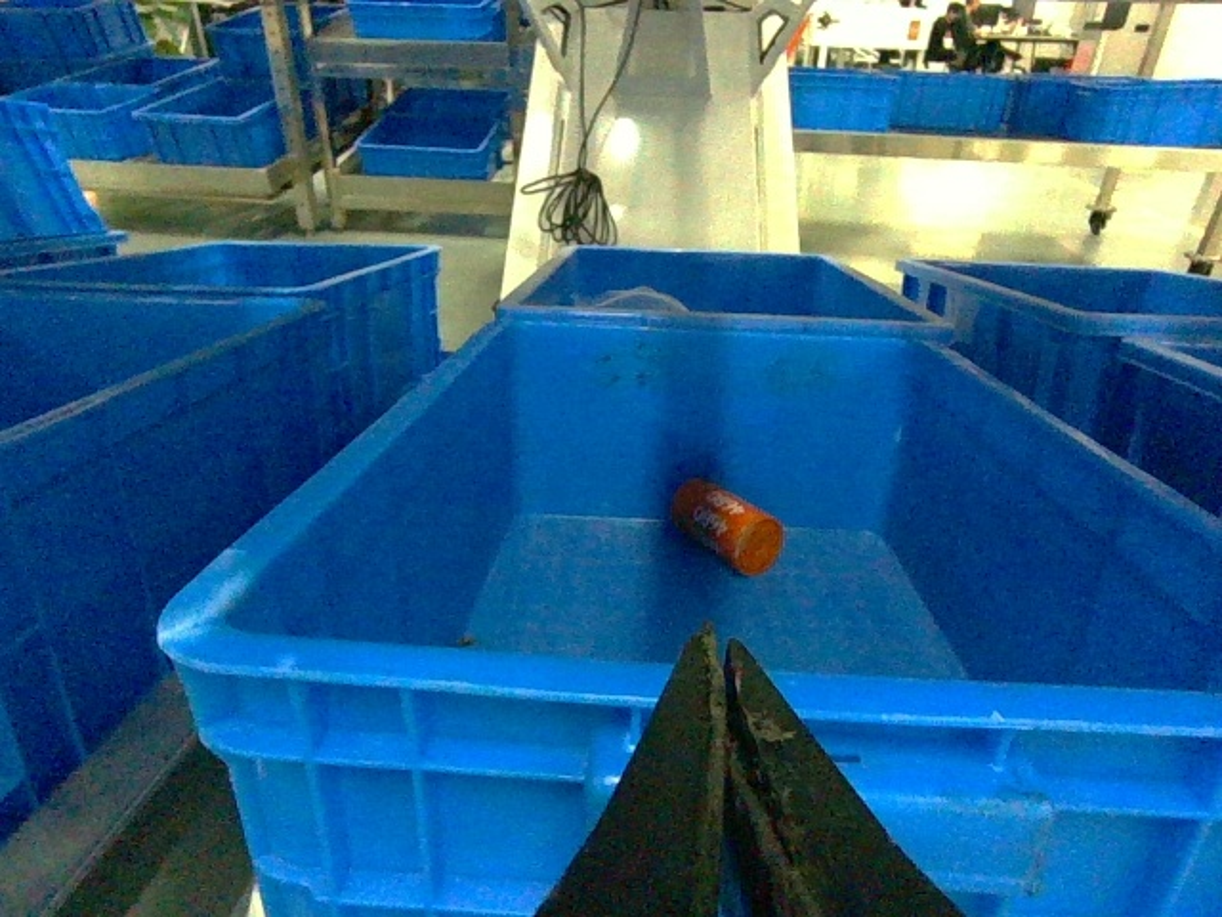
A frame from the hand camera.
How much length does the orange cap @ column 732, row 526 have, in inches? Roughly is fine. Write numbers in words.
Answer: four inches
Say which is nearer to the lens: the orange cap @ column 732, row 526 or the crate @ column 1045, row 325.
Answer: the orange cap
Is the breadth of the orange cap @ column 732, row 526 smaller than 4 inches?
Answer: yes
